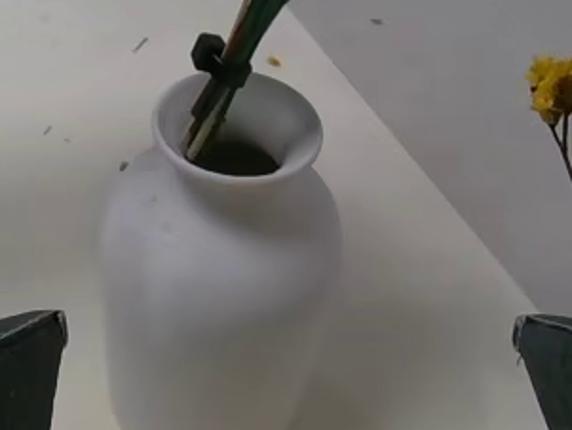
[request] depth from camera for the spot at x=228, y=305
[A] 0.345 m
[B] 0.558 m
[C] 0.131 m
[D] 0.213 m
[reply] D
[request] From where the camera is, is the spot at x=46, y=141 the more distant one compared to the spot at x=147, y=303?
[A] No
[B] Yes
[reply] B
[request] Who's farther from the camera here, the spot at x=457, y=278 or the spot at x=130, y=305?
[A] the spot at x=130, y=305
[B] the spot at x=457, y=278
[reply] B
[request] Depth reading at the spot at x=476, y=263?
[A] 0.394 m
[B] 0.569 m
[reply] A
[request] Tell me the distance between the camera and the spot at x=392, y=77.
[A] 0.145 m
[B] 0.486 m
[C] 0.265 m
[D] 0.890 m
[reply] B
